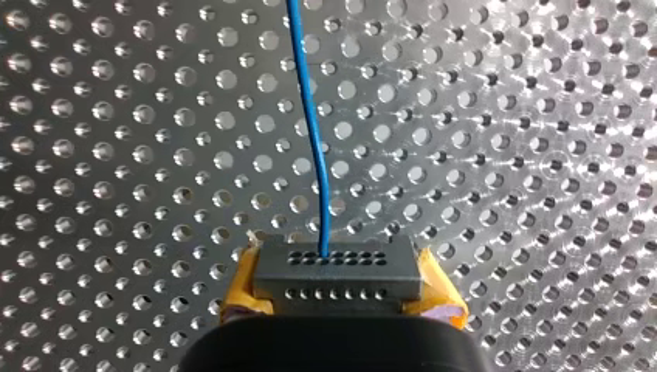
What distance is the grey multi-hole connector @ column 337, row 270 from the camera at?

11.7cm

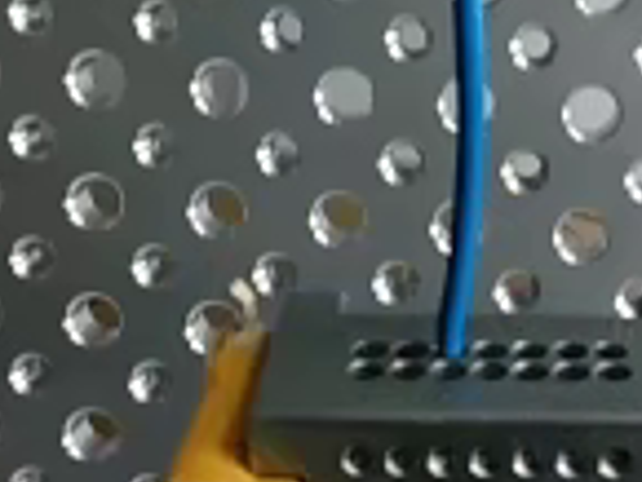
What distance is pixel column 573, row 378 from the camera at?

11.8cm

